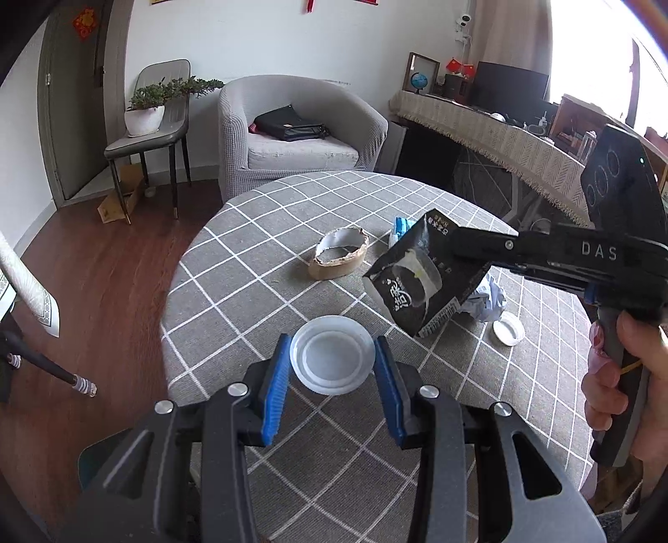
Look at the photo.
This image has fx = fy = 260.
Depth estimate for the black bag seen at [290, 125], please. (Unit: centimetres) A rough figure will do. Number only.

103

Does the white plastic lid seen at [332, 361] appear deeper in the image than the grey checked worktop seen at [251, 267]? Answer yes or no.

no

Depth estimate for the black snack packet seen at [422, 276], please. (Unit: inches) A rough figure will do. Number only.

6

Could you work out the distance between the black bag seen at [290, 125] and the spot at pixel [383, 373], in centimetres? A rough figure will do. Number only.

121

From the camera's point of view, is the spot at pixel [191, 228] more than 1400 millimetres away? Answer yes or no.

no

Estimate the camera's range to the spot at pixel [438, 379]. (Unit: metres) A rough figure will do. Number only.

0.15

